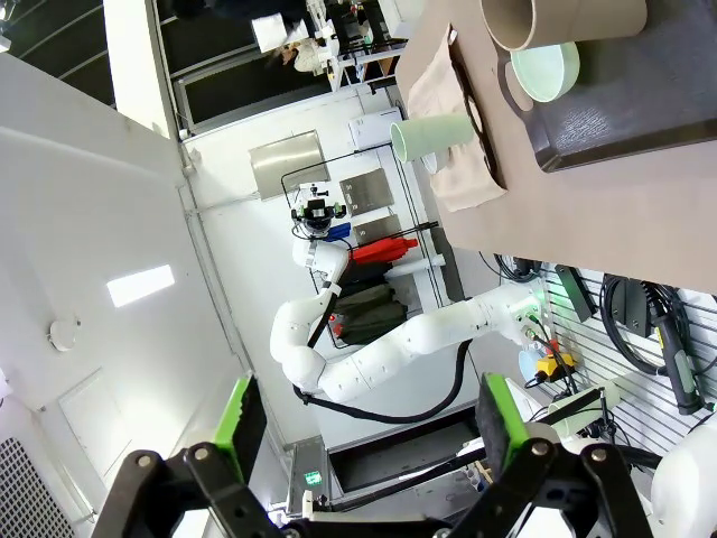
Compared with pixel <549, 65>, is pixel <145, 140> farther from the camera? yes
Depth of pixel <136, 319> from the viewer in feet? 8.1
Report the depth value at pixel <149, 137>. [feet] 11.6
what is distance of pixel <287, 470> to the camera
[feet] 13.7
What's the depth to pixel <649, 194> in feet? 1.3
How far off is pixel <145, 140> from pixel <272, 453> in feet? 11.5
From this vantage point, how far off is pixel <272, 453> in feet? 13.4
